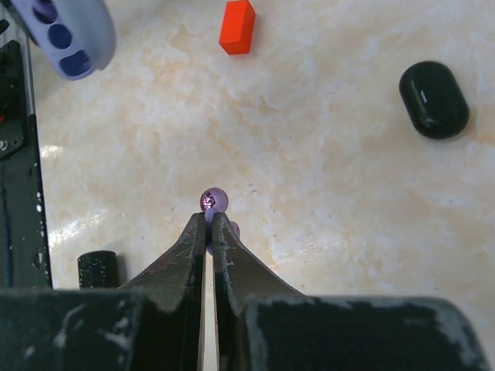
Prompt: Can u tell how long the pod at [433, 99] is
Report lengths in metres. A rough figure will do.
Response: 0.07

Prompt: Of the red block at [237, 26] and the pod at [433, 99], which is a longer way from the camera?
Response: red block

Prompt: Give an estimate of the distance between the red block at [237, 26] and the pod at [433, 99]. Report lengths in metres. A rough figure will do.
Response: 0.20

